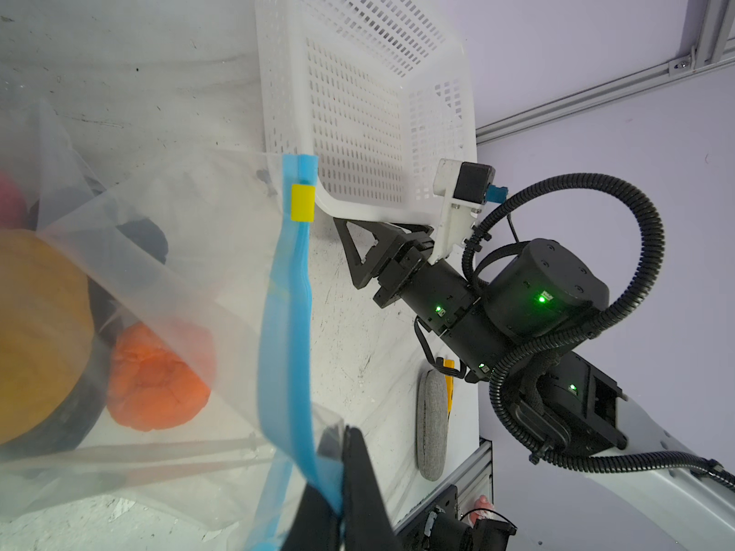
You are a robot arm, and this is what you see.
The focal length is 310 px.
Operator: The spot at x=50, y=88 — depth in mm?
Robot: Roughly 189 millimeters.
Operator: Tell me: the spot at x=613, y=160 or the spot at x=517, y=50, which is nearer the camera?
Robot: The spot at x=517, y=50.
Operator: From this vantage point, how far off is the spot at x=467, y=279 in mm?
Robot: Roughly 308 millimeters.
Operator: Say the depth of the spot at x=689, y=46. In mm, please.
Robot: Roughly 573 millimeters.
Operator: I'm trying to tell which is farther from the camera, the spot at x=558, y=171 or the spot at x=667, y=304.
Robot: The spot at x=558, y=171.
